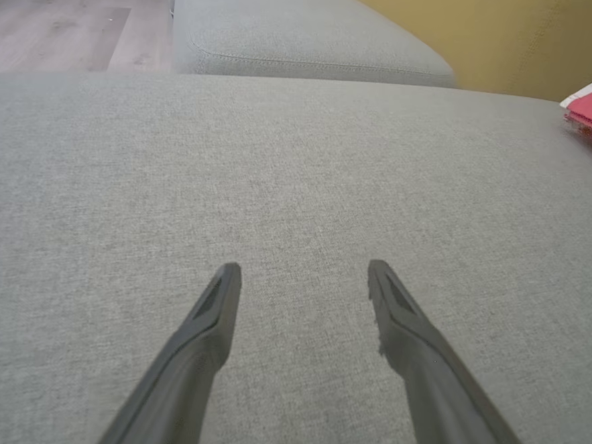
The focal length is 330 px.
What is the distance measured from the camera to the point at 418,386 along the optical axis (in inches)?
2.65

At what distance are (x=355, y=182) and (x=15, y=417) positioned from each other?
0.676 feet

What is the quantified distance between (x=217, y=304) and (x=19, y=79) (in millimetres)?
342

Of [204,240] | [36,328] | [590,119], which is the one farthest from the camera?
[590,119]

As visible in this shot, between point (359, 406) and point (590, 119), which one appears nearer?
point (359, 406)

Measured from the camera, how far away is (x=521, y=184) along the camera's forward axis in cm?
25.8

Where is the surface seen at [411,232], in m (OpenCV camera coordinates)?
(0.071, 0.006, 0.199)

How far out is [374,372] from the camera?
5.42 inches

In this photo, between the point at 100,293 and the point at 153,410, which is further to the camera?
the point at 100,293

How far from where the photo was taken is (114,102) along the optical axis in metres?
0.272

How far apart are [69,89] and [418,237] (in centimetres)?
30.8

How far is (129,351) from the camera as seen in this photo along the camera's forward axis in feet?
0.423

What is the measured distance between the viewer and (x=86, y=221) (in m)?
0.172

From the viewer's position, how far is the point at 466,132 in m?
0.316

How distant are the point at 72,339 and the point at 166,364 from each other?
0.089 meters

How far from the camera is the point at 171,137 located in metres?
0.239

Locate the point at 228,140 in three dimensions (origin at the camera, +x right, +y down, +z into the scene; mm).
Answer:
(-49, -59, 244)

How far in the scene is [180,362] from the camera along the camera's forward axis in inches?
2.70

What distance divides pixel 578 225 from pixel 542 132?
0.569 feet

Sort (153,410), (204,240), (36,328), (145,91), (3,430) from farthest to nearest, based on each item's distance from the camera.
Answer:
(145,91)
(204,240)
(36,328)
(3,430)
(153,410)

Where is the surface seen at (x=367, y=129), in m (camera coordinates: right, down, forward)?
(0.061, -0.079, 0.286)

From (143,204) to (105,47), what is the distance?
1630mm

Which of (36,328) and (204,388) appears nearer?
(204,388)
